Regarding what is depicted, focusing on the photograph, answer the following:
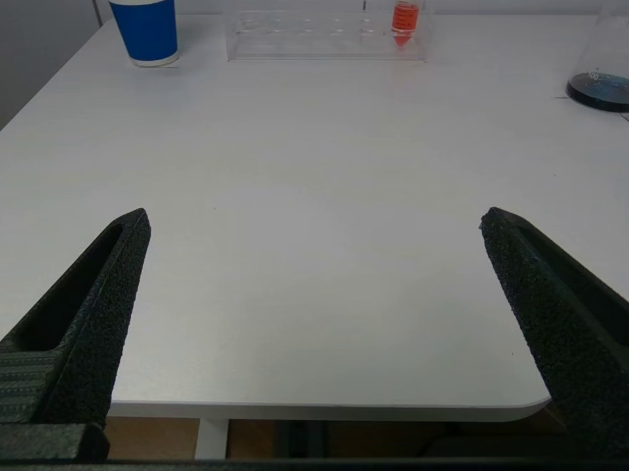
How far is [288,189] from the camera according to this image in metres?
0.334

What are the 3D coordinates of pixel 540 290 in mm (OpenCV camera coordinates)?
(49, 12, 96)

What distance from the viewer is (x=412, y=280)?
27.2 centimetres

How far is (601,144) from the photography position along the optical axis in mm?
398

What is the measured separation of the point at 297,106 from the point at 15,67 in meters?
0.593

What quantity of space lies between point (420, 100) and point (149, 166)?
11.21 inches

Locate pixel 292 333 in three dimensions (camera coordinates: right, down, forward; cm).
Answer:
(-1.3, 5.6, 24.0)

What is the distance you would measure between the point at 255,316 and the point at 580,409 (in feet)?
0.609

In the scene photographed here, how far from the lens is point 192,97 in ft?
1.454

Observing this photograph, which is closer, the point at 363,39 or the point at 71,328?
the point at 71,328

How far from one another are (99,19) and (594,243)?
2.361 ft

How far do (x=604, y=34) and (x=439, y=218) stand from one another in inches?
12.19

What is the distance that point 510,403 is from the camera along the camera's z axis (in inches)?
8.52

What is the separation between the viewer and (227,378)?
21.9cm

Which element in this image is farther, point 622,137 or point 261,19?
point 261,19

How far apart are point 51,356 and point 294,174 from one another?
0.288 meters

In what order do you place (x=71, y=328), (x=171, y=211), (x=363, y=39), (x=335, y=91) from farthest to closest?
(x=363, y=39)
(x=335, y=91)
(x=171, y=211)
(x=71, y=328)

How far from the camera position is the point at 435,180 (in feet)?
1.146

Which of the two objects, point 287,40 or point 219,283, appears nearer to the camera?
point 219,283

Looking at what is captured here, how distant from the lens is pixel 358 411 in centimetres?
21.5

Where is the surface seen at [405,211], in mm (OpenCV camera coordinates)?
(67, -18, 319)

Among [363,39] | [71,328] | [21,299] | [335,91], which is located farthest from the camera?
[363,39]

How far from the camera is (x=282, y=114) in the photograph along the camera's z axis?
1.382 ft
